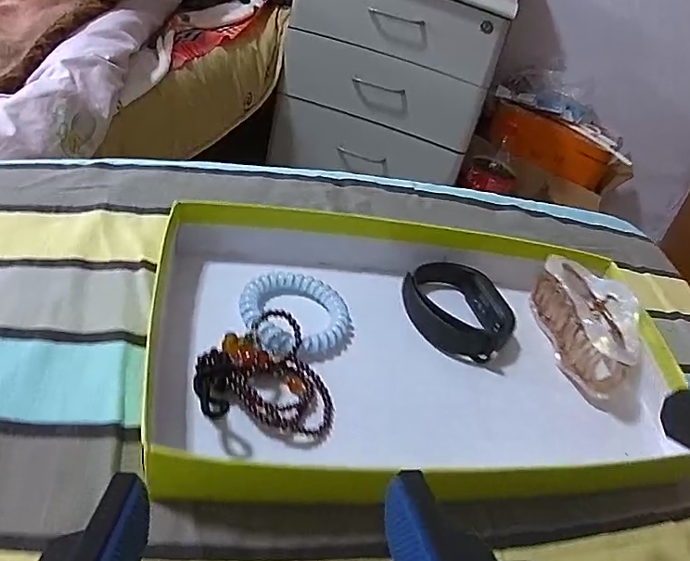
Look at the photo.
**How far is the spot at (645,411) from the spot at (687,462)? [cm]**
5.9

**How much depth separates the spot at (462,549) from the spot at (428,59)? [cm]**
87.9

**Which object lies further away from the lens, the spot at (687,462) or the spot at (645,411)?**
spot at (645,411)

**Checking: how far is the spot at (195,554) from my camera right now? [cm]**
17.8

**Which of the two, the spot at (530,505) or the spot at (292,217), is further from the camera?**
spot at (292,217)

